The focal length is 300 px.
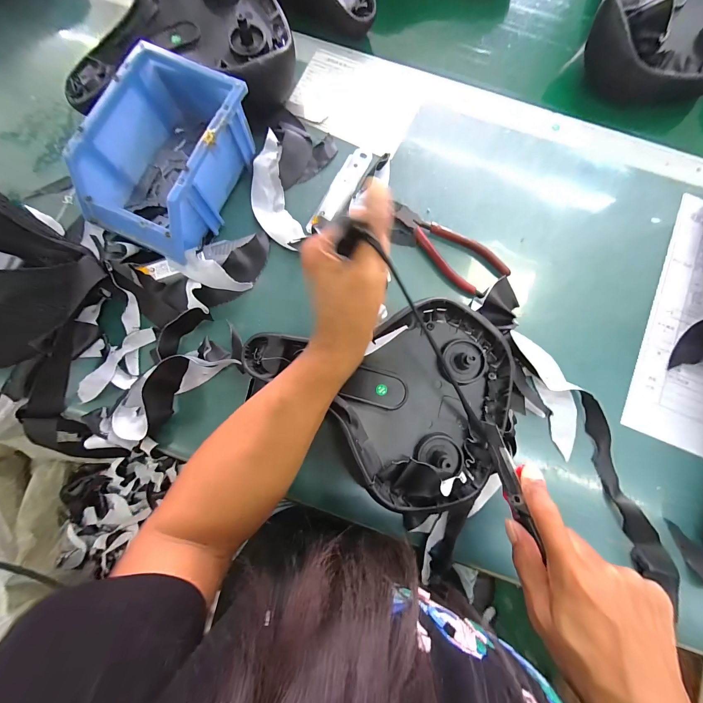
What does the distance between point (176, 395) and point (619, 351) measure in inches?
19.29

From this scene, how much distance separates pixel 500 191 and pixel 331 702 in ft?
1.49

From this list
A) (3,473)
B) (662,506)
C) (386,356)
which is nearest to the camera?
(386,356)

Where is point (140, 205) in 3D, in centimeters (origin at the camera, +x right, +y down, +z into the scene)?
(-23.9, -16.5, 34.5)

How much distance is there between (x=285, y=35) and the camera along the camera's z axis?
34.7cm

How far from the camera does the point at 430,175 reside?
1.204ft

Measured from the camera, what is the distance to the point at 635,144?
0.38 meters

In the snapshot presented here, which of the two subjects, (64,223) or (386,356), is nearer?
(386,356)

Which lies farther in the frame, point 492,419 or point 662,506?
point 662,506

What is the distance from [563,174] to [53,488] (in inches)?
40.72

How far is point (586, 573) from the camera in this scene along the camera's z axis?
18.6 cm

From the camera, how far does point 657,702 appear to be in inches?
6.27

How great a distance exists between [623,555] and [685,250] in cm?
35.2

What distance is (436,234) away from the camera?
13.82 inches

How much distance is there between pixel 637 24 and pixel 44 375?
74.5cm

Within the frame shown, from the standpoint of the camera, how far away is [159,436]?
0.996ft

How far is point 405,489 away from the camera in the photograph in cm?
25.8

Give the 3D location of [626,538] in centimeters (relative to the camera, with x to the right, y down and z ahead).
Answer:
(28.4, 19.4, 31.4)

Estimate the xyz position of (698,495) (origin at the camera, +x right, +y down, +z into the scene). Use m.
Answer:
(0.365, 0.151, 0.319)

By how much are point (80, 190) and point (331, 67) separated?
334 mm

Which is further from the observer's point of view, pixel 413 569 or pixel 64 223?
pixel 64 223

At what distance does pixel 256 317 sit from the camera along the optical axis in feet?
1.13

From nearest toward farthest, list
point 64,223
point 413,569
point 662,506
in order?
point 413,569 < point 662,506 < point 64,223
